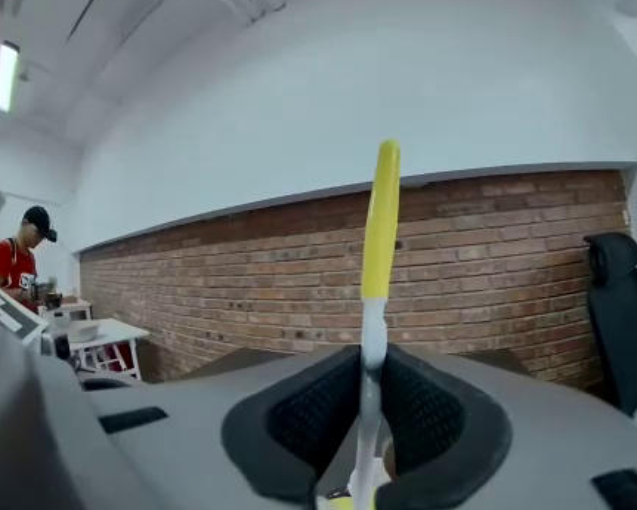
Compute the depth of point <201, 340> in camera coordinates.
[A] 128 centimetres
[B] 208 centimetres
A
Estimate the distance from the camera to the brush handle seen at <382, 215>.
[A] 5 centimetres
[B] 11 centimetres
[C] 49 centimetres
[D] 23 centimetres
B
camera to point <303, 93> distance pls
[A] 85 centimetres
[B] 57 centimetres
A
whats closer to the camera point <204, 290> or point <522, 336>
[A] point <204, 290>
[B] point <522, 336>
B
I'd like to know which is nearer the camera: point <176, 164> or point <352, 153>.
[A] point <176, 164>
[B] point <352, 153>
B
At what distance from the camera does point <451, 107> appear?
[A] 34 centimetres
[B] 20 centimetres
[C] 104 centimetres
[D] 60 centimetres
D
